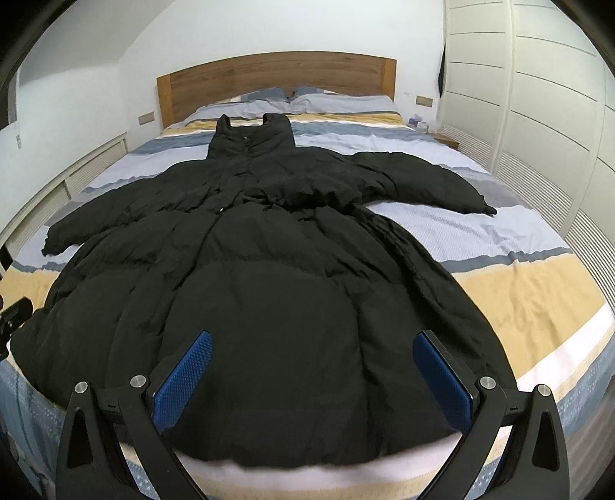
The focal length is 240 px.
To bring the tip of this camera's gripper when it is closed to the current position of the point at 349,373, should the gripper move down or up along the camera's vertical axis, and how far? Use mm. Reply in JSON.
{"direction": "down", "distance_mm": 48}

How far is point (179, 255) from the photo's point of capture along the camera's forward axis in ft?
0.731

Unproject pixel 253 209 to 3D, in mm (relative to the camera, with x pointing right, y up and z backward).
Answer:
(-80, 70, -298)

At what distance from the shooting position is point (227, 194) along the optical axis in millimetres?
389

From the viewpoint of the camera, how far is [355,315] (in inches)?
8.39

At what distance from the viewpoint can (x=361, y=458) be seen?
0.123m

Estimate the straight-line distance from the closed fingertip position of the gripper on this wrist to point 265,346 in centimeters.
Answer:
5.4

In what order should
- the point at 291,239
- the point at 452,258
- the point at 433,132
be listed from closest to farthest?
the point at 291,239, the point at 452,258, the point at 433,132

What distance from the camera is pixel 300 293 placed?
8.05 inches

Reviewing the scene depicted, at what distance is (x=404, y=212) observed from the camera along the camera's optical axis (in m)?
0.403

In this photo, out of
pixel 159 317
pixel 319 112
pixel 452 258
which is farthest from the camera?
pixel 319 112

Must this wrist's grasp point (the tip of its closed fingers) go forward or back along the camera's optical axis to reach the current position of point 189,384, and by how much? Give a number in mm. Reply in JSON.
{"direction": "back", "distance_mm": 52}

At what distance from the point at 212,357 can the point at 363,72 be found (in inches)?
77.24

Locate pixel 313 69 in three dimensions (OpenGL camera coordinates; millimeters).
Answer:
(-10, 1411, -1311)

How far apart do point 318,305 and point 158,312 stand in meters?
0.139

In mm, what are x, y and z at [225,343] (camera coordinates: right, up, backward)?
(-64, -58, -156)

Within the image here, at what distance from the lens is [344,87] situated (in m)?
1.418

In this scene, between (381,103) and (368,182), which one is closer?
(368,182)

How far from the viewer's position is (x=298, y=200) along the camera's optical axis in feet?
1.127

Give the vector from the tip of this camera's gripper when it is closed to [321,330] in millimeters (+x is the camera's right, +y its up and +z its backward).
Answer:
(5, -17, -55)

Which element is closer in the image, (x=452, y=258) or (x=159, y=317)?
(x=159, y=317)

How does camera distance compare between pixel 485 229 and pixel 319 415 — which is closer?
pixel 319 415

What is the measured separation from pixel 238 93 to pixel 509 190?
1776 millimetres

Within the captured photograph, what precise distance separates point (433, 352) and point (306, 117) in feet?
4.635

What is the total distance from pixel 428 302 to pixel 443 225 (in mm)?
231

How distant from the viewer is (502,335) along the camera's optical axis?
223 mm

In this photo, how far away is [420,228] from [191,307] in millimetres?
349
